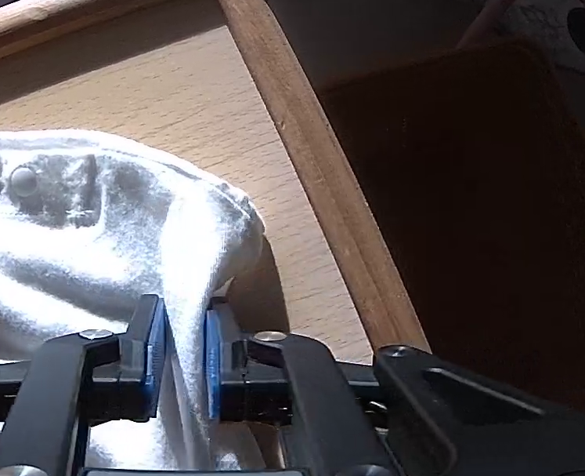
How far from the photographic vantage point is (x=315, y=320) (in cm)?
17.8

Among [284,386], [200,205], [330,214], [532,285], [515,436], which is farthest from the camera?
[532,285]

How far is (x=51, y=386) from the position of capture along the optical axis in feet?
0.269

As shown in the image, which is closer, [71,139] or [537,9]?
[71,139]

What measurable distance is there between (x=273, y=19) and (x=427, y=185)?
371mm

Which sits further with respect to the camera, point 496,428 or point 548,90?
point 548,90

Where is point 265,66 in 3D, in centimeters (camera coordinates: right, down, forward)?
(-0.8, -5.7, 19.0)

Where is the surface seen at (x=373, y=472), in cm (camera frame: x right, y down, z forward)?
(1.1, 2.8, 6.7)

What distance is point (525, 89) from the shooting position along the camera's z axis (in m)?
0.549

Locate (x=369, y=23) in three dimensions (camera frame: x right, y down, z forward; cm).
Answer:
(10.6, -27.4, 72.7)

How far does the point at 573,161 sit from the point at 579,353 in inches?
7.29

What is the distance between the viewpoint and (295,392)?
0.088 m

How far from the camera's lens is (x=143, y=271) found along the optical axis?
0.153 metres

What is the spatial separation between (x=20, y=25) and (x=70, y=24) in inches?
0.69

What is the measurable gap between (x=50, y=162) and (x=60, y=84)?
35 mm

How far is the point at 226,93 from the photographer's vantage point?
189mm

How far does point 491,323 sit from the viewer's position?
52.9 centimetres

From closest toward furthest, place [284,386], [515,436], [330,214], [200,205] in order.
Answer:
[515,436]
[284,386]
[200,205]
[330,214]

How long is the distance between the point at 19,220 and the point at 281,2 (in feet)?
2.078

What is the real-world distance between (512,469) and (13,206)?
152 millimetres

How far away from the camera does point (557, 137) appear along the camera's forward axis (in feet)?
1.780

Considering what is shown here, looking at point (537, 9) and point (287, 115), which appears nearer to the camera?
point (287, 115)

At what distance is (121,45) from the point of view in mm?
187
